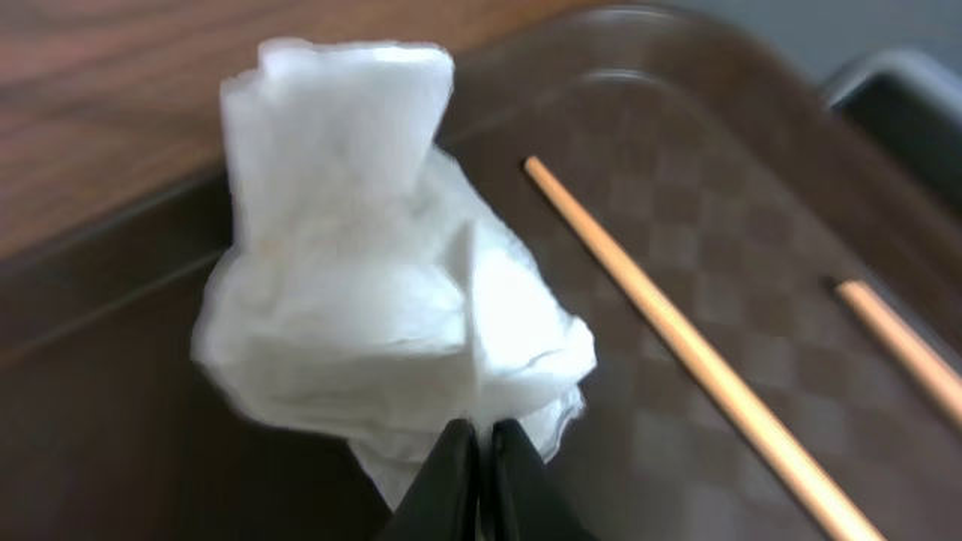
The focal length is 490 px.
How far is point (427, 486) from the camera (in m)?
0.066
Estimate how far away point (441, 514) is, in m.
0.059
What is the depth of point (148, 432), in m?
0.105
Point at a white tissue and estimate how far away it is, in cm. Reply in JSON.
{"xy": [385, 328], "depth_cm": 10.8}
